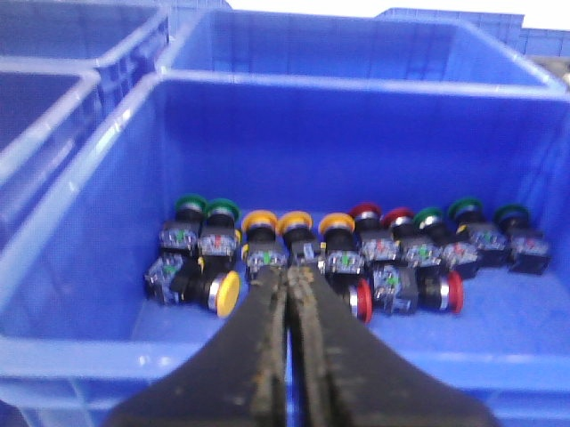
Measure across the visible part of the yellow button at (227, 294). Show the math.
Real span ≈ 4.0 cm
Endpoints: (220, 317), (235, 271)
Span in pixels = √((235 − 220)² + (317 − 271)²) = 48 px
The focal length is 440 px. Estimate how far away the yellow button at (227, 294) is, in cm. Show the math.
Depth = focal length × real span / span in pixels = 440 × 4.0 / 48 = 36.7 cm
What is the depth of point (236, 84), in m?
0.42
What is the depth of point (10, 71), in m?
0.41
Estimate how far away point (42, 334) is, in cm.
22.0
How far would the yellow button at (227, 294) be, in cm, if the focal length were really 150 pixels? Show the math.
Depth = focal length × real span / span in pixels = 150 × 4.0 / 48 = 12.5 cm
